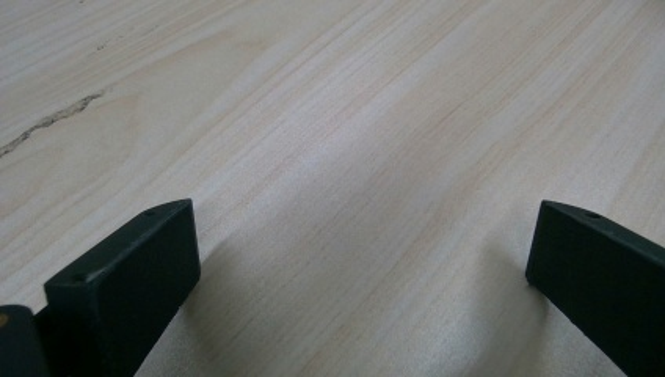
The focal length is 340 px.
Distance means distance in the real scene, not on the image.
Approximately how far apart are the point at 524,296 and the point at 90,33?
0.19m

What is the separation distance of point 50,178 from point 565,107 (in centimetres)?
18.2

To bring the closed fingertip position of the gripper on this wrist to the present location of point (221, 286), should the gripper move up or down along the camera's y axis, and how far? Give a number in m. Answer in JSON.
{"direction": "down", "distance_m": 0.020}

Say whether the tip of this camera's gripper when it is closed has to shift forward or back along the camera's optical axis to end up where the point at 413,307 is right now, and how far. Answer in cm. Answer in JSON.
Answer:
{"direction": "back", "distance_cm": 1.9}

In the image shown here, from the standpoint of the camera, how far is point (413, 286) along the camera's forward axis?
9.7 cm

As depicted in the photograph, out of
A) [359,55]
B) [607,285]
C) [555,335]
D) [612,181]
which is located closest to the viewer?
[607,285]

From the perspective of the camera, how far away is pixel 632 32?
0.473 feet

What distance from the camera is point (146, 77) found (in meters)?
0.13

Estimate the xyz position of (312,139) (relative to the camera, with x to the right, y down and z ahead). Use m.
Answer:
(-0.007, -0.017, 0.119)

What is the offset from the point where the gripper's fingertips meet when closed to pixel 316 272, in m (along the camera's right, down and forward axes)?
(-0.014, 0.017, -0.015)

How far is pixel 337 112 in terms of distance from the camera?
124mm

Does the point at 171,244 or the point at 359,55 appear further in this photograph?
the point at 359,55

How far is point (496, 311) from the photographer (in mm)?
94

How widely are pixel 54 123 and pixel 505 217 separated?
0.519ft

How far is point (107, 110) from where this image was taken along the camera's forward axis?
124 millimetres

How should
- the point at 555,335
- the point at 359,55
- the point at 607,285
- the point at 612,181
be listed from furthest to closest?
1. the point at 359,55
2. the point at 612,181
3. the point at 555,335
4. the point at 607,285

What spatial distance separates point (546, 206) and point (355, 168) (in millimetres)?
55

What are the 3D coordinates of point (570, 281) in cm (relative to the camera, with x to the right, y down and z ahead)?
(5.4, 2.1, 7.7)

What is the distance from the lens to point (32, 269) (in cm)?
9.8

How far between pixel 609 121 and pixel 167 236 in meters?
0.15

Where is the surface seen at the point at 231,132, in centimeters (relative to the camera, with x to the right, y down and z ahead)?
(-3.6, -2.0, 12.0)

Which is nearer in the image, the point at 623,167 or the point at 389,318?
the point at 389,318

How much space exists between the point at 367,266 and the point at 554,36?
0.13 meters

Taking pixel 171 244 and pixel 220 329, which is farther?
pixel 220 329

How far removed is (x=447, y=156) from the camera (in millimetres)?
116

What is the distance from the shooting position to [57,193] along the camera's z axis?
0.11 metres

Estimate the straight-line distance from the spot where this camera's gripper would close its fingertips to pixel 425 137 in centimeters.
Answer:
3.5
